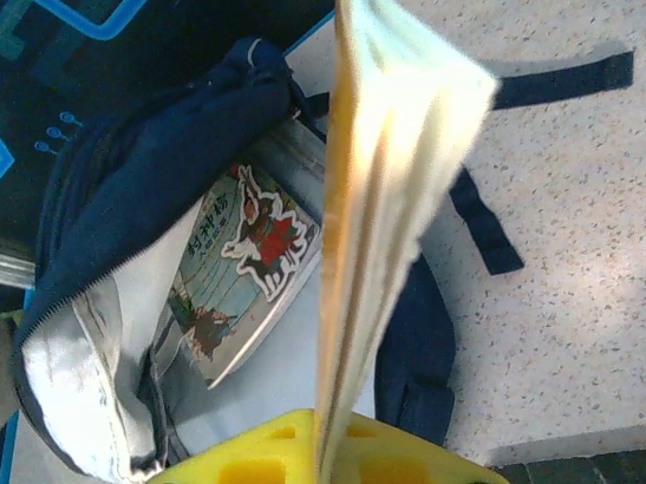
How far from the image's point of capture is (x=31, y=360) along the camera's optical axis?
0.242 m

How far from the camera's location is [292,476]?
6.5 centimetres

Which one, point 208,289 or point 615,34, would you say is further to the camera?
point 208,289

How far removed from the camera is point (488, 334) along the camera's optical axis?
0.306m

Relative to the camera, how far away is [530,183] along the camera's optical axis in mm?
322

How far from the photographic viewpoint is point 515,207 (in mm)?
323

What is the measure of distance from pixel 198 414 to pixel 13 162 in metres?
0.515

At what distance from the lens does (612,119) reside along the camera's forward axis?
0.991 feet

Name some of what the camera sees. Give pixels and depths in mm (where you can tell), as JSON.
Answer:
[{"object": "yellow book", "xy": [399, 128]}, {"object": "illustrated book", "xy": [246, 267], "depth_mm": 373}]

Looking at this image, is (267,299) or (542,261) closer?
(542,261)

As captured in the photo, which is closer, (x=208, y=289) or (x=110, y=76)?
(x=208, y=289)

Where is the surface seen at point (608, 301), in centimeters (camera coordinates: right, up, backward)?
(16.7, -3.5, -27.0)

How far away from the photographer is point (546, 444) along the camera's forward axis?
10.43 inches

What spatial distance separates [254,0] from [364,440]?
1.810 feet

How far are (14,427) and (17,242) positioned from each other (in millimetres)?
320

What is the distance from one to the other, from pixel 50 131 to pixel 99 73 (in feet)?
0.418

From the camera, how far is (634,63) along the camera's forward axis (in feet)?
0.999

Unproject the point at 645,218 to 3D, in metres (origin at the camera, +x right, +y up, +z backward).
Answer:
(0.189, 0.013, -0.272)
